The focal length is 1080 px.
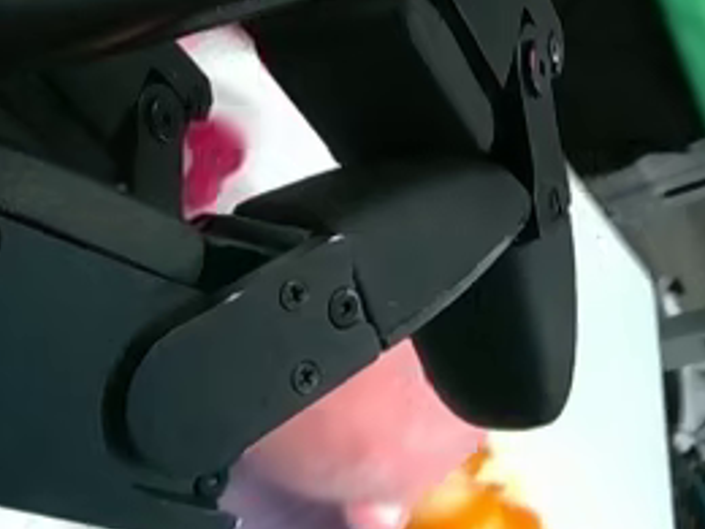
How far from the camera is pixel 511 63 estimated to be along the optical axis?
0.444 ft

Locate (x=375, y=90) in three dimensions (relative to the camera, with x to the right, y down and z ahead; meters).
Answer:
(0.003, -0.021, 0.127)

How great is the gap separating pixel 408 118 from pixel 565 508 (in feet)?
1.79

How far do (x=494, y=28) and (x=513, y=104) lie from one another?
1.1 cm

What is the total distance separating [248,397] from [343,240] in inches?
0.72

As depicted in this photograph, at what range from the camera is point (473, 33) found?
12.6 cm

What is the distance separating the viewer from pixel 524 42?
138 millimetres

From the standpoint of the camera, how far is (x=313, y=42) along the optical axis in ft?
0.41

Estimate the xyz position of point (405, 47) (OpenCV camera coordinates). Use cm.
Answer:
(0.6, -2.5, 12.2)

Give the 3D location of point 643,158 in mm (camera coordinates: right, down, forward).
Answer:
(306, -111, 1114)

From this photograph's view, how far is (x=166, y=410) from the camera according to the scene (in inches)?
3.62

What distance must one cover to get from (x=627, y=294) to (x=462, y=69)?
2.431 feet

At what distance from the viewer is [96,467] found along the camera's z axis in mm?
90

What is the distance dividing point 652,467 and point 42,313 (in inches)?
29.26

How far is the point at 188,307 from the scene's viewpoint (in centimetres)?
9.4

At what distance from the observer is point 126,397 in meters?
0.09

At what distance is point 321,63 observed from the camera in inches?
5.01

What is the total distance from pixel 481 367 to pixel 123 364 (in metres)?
0.07
